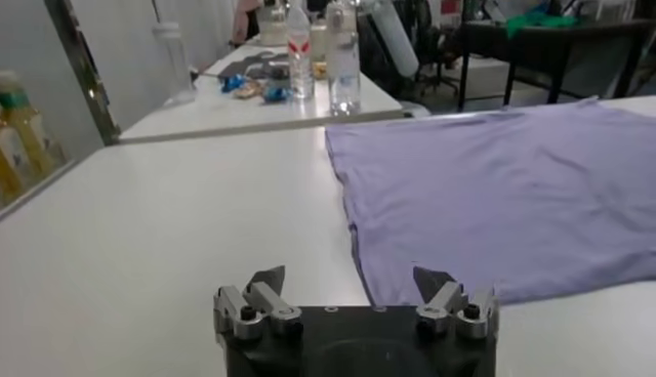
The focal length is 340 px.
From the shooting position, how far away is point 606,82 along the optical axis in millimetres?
2238

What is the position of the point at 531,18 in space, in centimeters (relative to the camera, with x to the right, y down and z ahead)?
(145.5, -125.1, 239.6)

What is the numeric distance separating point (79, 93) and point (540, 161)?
91.1 centimetres

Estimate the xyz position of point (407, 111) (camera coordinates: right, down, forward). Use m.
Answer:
(0.567, -0.591, 2.418)

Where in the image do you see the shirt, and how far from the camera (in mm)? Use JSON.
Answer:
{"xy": [492, 195], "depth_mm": 386}

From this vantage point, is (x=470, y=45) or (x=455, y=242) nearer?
(x=455, y=242)

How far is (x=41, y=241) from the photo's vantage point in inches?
14.78

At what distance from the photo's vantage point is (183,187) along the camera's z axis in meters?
0.461

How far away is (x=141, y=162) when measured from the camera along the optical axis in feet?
1.809

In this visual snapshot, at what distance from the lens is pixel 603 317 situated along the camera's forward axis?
238 mm

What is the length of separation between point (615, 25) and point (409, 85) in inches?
83.58

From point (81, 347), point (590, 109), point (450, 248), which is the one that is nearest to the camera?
point (81, 347)

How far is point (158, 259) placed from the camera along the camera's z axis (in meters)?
0.332

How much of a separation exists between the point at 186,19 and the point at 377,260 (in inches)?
145.19

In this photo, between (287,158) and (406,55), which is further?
(406,55)

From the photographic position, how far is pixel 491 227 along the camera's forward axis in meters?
0.335

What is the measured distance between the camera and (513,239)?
12.50 inches

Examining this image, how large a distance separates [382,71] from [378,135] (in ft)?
6.933
